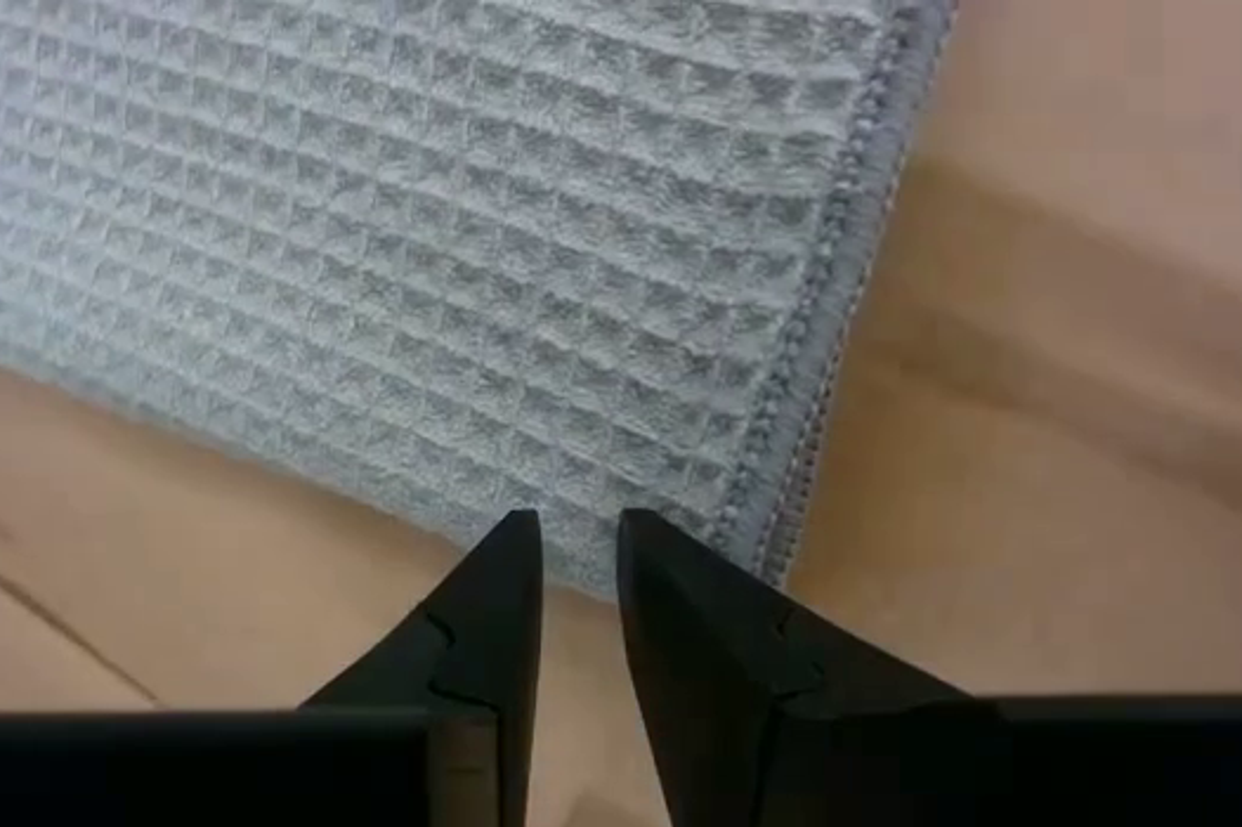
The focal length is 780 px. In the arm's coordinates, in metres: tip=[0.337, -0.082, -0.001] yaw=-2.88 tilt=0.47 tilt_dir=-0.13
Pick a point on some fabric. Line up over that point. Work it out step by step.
Fabric: at (435, 244)
Where the gripper would land: (599, 547)
Offset right in the image ≈ -0.027 m
Offset up in the image ≈ 0.043 m
Image right, in the arm's axes = (cos(yaw), sin(yaw)) = (cos(-2.88), sin(-2.88)) = (-0.966, -0.259)
Image up, in the arm's axes = (-sin(yaw), cos(yaw)) = (0.259, -0.966)
Move = offset right · image right + offset up · image up = -0.027 · (-0.966, -0.259) + 0.043 · (0.259, -0.966) = (0.037, -0.035) m
Goal = tip + move = (0.337, -0.082) + (0.037, -0.035) = (0.374, -0.117) m
Distance to move = √(0.037² + (-0.035)²) = 0.051 m
Lined up before moving (within 0.02 m)? 0.051 ≥ 0.02, so no
